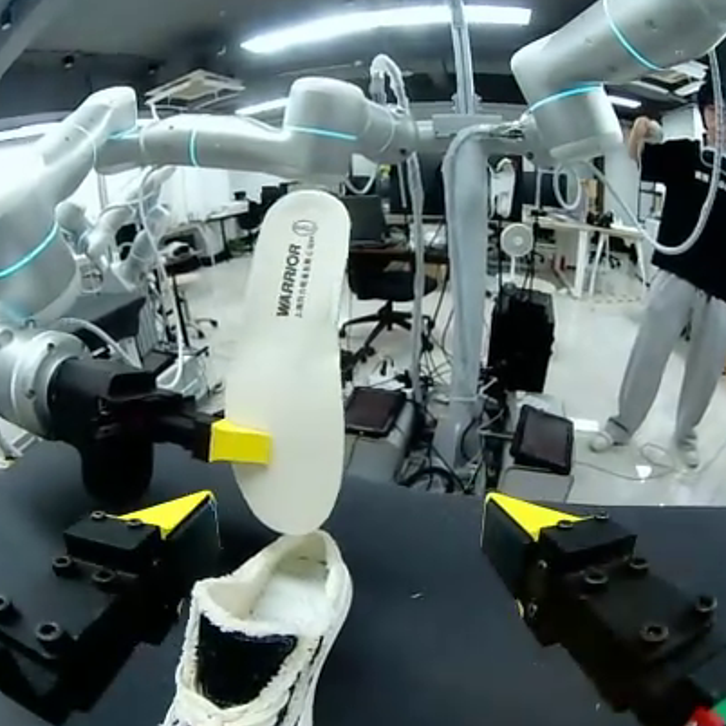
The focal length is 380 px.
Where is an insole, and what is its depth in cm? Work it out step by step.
Position in the image: (297, 356)
Opposite edges: (232, 361), (339, 363)
Span in pixels = sqrt((339 - 232)^2 + (363 - 361)^2) = 107 px
Actual span ≈ 7.4 cm
Distance = focal length * actual span / span in pixels = 380 * 7.4 / 107 = 26.3 cm
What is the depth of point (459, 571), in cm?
29.9
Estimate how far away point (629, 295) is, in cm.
353.1
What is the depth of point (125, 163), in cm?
51.7
